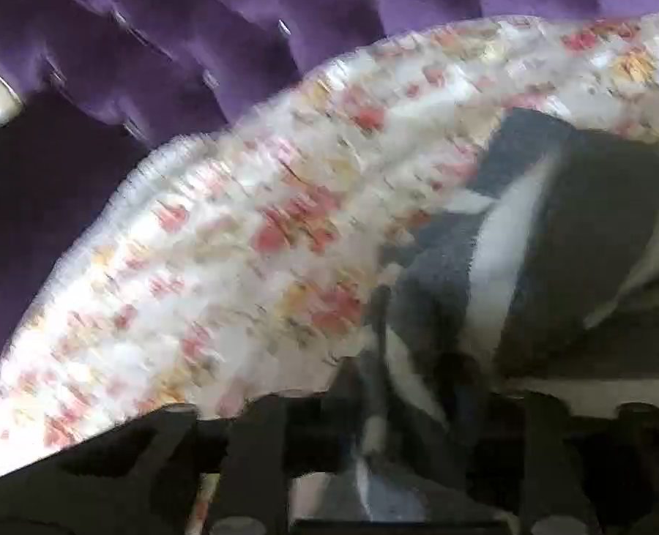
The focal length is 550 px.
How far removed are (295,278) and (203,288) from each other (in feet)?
0.240

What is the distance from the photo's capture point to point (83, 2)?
47.4cm

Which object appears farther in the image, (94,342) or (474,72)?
(94,342)

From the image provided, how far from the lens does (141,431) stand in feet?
0.279

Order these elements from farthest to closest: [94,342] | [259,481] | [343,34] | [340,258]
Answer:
[343,34]
[94,342]
[340,258]
[259,481]

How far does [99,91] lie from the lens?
0.530m

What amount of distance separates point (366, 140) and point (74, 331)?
26.4cm

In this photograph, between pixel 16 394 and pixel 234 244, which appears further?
pixel 16 394

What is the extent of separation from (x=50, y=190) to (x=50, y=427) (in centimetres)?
28.2

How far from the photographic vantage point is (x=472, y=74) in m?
0.309

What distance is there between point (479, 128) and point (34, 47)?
49.2cm

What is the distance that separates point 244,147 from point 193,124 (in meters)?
0.164

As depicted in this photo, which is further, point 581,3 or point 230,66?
point 230,66

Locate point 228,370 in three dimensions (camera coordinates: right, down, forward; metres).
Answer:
(-0.049, 0.049, 0.255)

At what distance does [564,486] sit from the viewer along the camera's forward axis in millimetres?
64

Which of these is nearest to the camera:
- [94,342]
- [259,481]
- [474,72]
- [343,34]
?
[259,481]

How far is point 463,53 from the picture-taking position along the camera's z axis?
0.327 meters

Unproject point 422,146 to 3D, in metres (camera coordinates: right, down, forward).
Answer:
(0.049, -0.065, 0.287)

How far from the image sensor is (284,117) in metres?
0.407

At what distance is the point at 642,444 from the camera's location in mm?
71

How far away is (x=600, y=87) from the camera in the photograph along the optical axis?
0.796 ft

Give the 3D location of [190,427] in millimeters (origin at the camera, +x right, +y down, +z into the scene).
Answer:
(-23, 26, 83)

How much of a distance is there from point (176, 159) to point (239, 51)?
119mm
